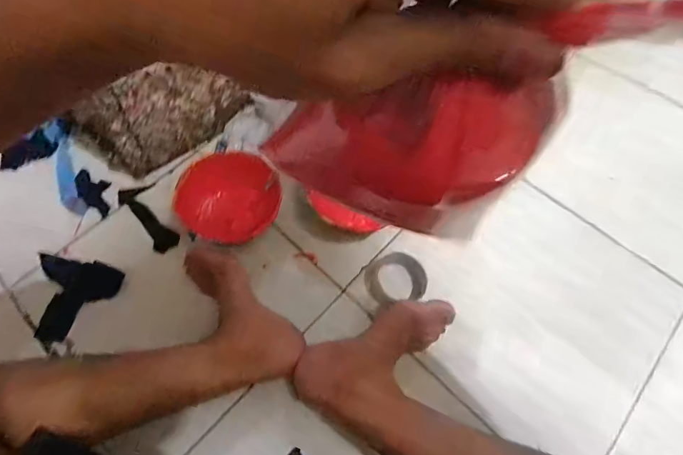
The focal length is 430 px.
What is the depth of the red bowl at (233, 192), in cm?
76.7
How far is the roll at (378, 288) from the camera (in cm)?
69.3
